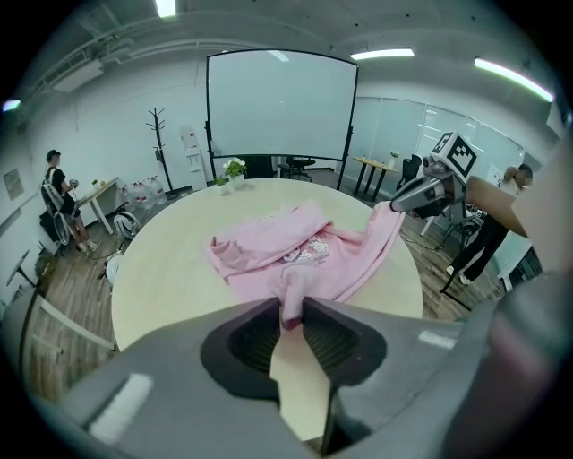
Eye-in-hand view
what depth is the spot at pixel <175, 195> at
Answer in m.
roughly 2.25 metres
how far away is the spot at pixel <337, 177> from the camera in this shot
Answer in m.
roughly 3.64 metres
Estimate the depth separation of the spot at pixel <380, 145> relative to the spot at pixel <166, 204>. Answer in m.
roughly 0.62 metres
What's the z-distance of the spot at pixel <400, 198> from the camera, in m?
roughly 0.21 metres
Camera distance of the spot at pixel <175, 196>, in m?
roughly 2.23 metres
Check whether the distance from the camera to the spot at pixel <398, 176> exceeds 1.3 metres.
yes
